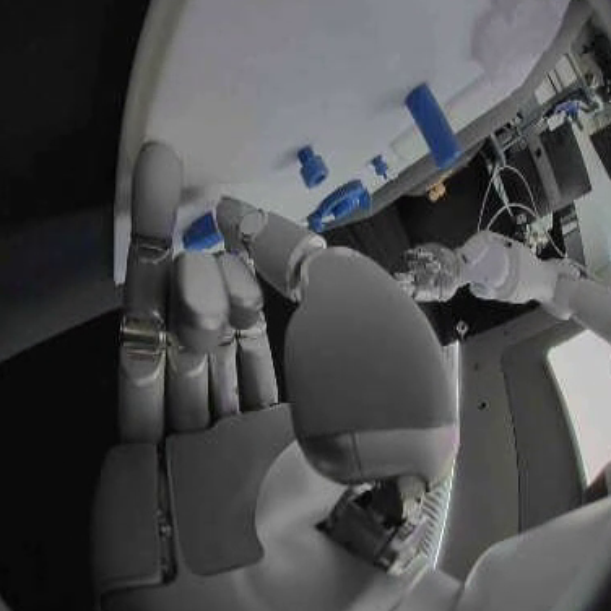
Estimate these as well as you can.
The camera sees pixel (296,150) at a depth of 9.1 cm.
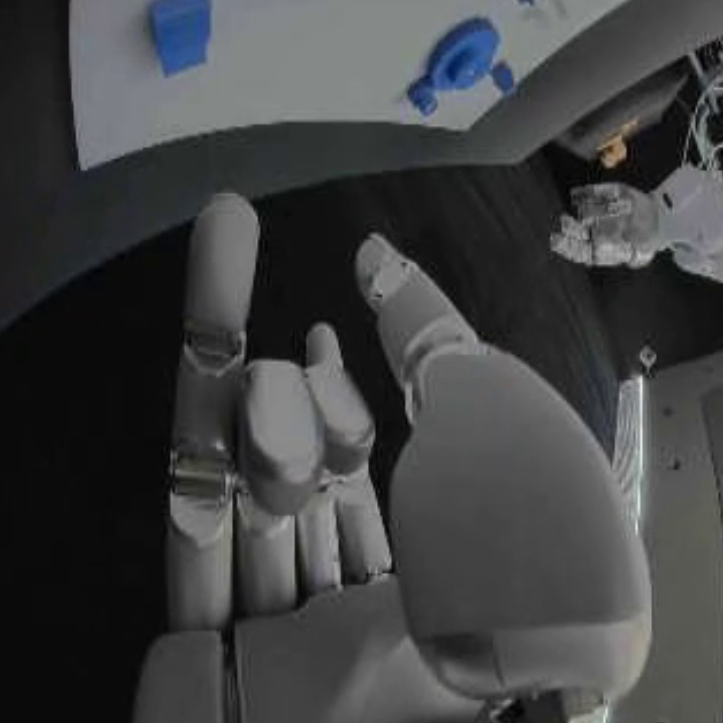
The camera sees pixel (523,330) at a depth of 127.9 cm.
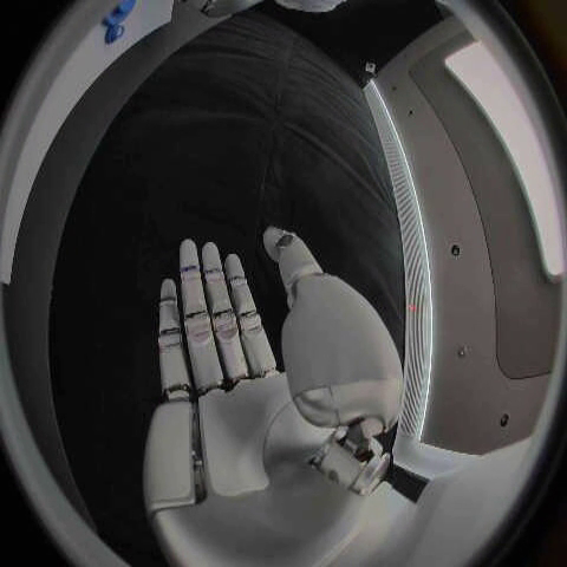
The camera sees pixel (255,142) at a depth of 64.3 cm.
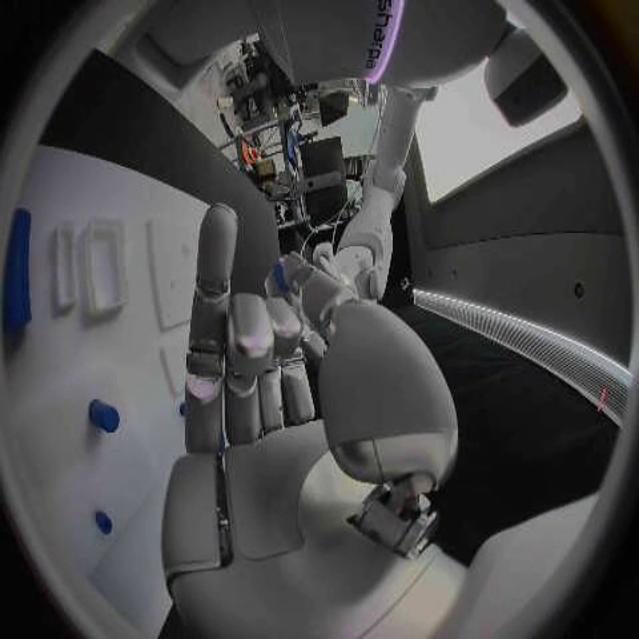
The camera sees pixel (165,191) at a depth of 17.6 cm.
